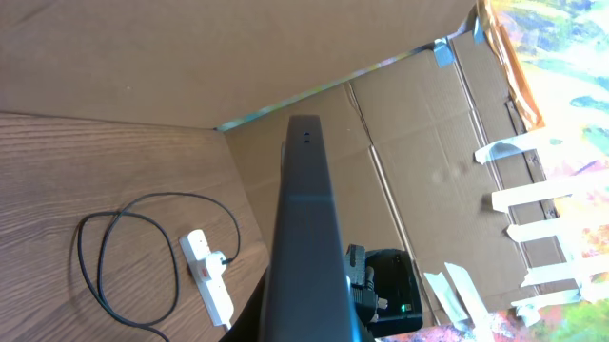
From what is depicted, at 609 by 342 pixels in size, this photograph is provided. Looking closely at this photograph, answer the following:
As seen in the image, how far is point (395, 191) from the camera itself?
0.943 meters

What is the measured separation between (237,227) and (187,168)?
0.748 ft

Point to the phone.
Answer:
(304, 237)

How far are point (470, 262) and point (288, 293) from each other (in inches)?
40.32

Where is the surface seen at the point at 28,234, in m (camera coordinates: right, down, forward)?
(-0.349, 0.079, 0.385)

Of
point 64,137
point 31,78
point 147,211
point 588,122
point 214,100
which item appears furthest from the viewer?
point 588,122

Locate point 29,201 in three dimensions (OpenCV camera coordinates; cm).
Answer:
(-35.9, 4.0, 39.9)

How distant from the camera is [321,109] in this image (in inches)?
37.95

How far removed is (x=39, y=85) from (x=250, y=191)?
2.275 ft

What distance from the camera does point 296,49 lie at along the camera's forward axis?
589 mm

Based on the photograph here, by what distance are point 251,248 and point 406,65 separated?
2.347 ft

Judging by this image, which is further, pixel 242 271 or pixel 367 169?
pixel 367 169

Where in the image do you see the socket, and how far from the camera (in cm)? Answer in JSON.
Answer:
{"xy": [211, 278], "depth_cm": 62.7}

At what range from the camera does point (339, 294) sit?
0.200 feet

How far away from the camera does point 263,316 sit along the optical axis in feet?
0.195

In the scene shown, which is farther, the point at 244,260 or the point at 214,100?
the point at 244,260

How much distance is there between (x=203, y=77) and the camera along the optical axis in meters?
0.557

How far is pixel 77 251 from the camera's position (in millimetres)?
435

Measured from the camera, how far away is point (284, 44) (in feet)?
1.790
